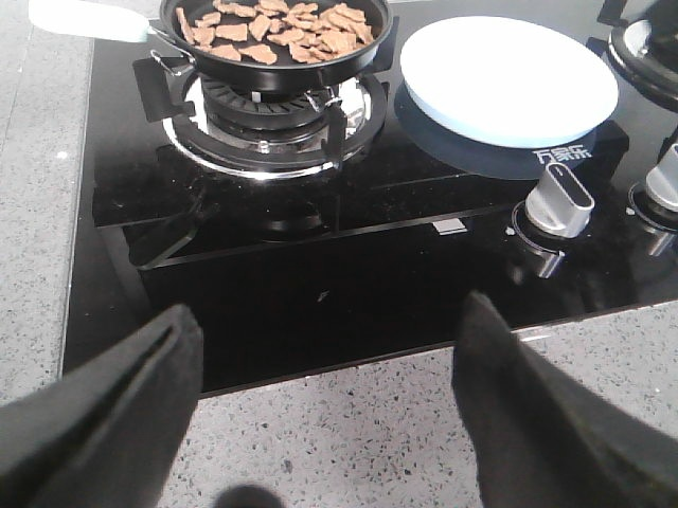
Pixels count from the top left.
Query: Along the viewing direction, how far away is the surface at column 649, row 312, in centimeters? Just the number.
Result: 32.0
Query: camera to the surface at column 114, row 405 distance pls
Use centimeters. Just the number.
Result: 7.6
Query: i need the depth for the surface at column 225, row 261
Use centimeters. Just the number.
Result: 33.2
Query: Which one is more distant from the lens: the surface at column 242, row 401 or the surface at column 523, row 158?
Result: surface at column 523, row 158
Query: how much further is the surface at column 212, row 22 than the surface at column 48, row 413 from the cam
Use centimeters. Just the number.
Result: 33.1
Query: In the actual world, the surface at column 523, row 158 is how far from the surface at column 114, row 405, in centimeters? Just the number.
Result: 38.8
